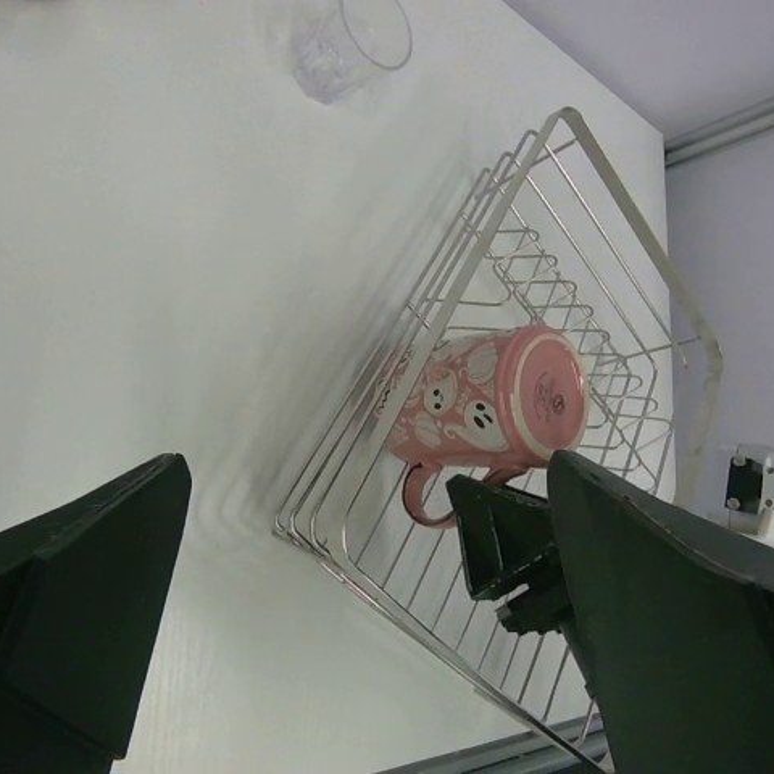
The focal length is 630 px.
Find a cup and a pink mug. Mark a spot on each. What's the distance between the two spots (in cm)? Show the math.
Cup: at (358, 41), depth: about 43.2 cm
Pink mug: at (499, 402), depth: about 36.0 cm
Offset in the image plane: about 26.1 cm
Depth offset = 43.2 - 36.0 = 7.2 cm
Straight-line distance = sqrt(offset in the image plane^2 + depth offset^2) = sqrt(26.1^2 + 7.2^2) = 27.1 cm
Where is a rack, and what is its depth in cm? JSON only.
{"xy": [599, 278], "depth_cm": 69.5}
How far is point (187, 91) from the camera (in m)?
0.41
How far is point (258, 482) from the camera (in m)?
0.41
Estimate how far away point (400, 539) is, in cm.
47.7
